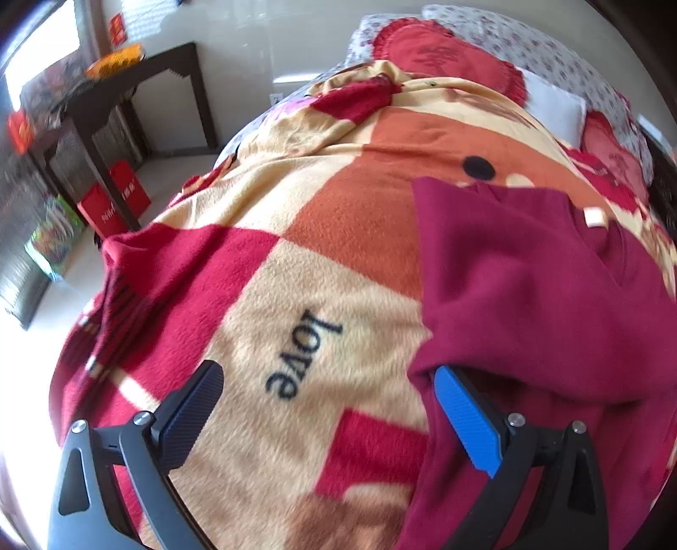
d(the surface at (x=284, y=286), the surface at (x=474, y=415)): 11.9 cm.
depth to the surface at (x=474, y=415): 7.1 cm.
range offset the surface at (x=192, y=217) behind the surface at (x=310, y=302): 4.6 cm.
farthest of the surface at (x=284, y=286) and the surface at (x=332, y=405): The surface at (x=284, y=286).
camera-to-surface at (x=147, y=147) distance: 149.4 cm.
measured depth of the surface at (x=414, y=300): 15.3 cm.
